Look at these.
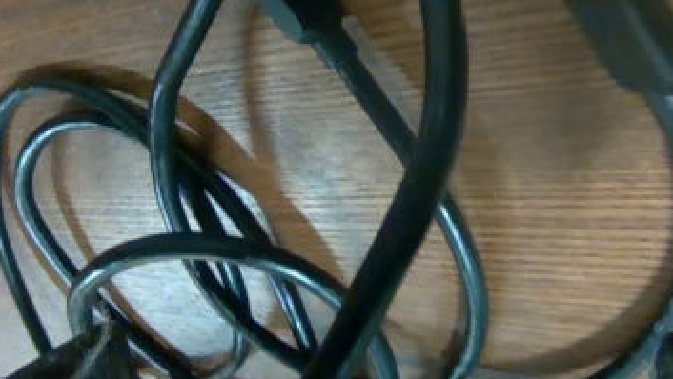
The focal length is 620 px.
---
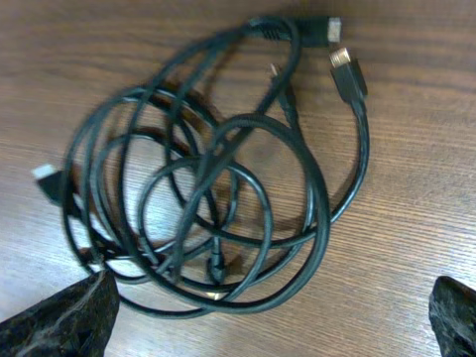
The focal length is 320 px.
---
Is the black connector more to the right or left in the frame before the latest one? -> Right
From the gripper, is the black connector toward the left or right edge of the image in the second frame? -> Right
